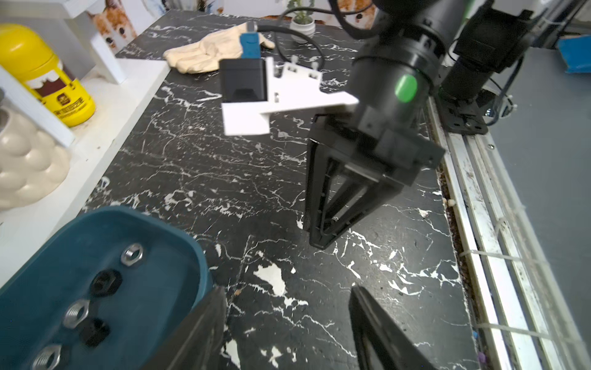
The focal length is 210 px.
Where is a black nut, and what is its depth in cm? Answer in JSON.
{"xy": [107, 280], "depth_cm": 23.4}
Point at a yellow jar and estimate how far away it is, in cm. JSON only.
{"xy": [56, 86], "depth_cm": 30.2}
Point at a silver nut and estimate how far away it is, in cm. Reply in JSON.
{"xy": [132, 255], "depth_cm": 25.1}
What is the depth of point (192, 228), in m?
0.270
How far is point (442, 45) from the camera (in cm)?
14.0
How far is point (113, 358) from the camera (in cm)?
20.0
